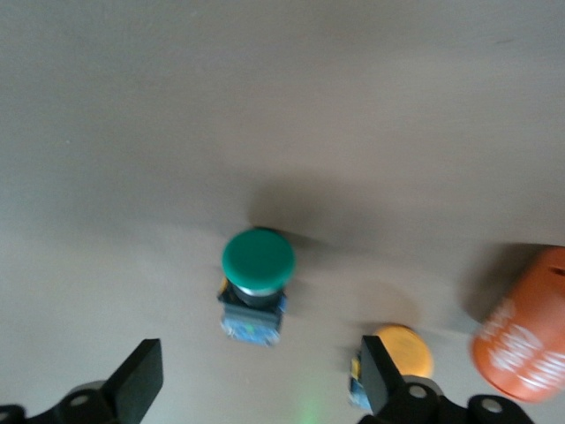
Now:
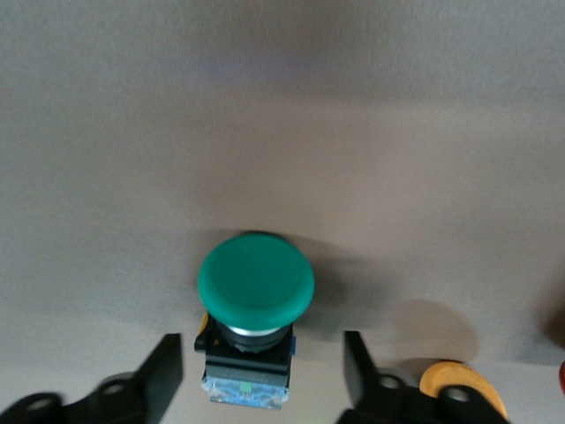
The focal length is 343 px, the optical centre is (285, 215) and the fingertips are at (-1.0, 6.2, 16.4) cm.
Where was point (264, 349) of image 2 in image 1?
[262, 305]
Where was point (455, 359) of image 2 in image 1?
[402, 324]
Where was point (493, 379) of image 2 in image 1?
[428, 340]
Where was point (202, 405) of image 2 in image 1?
[221, 340]
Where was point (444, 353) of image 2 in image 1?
[393, 319]
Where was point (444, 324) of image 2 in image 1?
[392, 299]
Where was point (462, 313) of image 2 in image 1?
[407, 293]
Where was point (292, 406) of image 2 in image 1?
[283, 346]
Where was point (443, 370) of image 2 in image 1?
[391, 331]
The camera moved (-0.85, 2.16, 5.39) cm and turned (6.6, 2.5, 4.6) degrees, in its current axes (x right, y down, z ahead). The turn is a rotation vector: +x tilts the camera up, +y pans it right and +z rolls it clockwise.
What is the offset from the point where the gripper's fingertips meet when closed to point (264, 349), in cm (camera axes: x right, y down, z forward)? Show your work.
Same point in image 1: (262, 305)
Lens distortion: small
Corrected for the turn = (262, 305) rotated by (-6.6, -2.5, -4.6) degrees = (255, 351)
Parallax in x = 255 - 264 = -9 px, too small to triangulate
Estimated depth ≈ 12.5 cm
Right of the camera = (x - centre x) × depth / focal length = (264 - 285) × 12.5 / 343 = -0.8 cm
Down from the camera = (y - centre y) × depth / focal length = (349 - 215) × 12.5 / 343 = 4.9 cm
From the fingertips = (right, down, depth) - fingertips = (-0.8, 4.9, 12.5) - (-1.0, 6.2, 16.4) = (0.2, -1.3, -3.9) cm
Between the fingers? maybe
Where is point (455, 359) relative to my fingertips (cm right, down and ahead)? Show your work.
Same point in image 1: (402, 324)
Lens distortion: small
Corrected for the turn = (402, 324) rotated by (-6.6, -2.5, -4.6) degrees = (400, 358)
Parallax in x = 400 - 455 = -55 px
Pixels from centre = 400 - 285 = 115 px
Depth = (focal length × move right - pixels from centre × move ahead) / parallax = (343 × (-0.85) - 115 × 5.39) / (-55) = (-291.55 - 619.85) / (-55) = -911.4 / (-55) = 16.6 cm
Right of the camera = (x - centre x) × depth / focal length = (455 - 285) × 16.6 / 343 = 8.2 cm
Down from the camera = (y - centre y) × depth / focal length = (359 - 215) × 16.6 / 343 = 7.0 cm
From the fingertips = (right, down, depth) - fingertips = (8.2, 7.0, 16.6) - (-1.0, 6.2, 16.4) = (9.2, 0.8, 0.2) cm
Between the fingers? no
